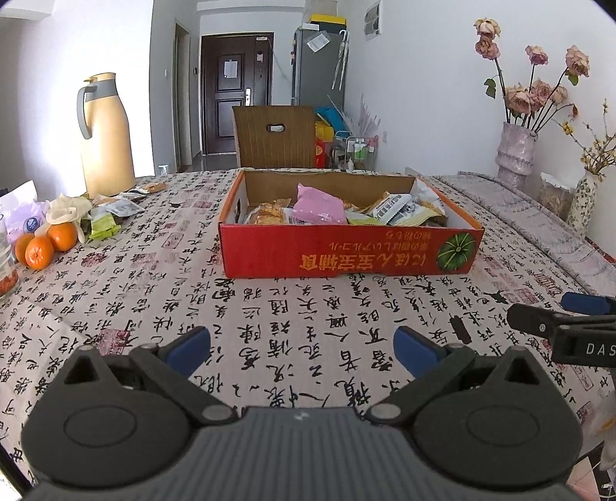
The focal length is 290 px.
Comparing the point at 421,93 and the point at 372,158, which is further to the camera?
the point at 372,158

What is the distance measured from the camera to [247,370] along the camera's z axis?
0.722 feet

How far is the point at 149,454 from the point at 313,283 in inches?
11.42

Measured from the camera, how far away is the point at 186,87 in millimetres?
3267

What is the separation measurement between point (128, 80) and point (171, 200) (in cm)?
251.9

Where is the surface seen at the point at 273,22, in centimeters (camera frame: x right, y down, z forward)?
(-46.4, -374.7, 344.3)

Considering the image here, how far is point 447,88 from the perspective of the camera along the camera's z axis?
1116mm

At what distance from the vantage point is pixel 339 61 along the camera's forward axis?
258.1 centimetres

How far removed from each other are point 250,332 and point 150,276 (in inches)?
6.27

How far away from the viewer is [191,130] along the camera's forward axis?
3.628 m

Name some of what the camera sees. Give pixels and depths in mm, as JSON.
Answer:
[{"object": "red cardboard box", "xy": [346, 253], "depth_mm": 317}, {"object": "beige thermos flask", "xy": [105, 135], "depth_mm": 507}]

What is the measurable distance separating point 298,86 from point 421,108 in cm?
180.4

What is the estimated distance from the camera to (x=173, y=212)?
492mm

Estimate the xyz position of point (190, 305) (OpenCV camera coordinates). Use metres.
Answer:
(-0.117, 0.049, 0.282)

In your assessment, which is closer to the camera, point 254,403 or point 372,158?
point 254,403

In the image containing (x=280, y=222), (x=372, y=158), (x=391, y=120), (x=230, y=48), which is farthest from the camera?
(x=230, y=48)

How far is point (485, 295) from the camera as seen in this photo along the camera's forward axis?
315mm

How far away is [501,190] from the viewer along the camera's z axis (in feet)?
2.308
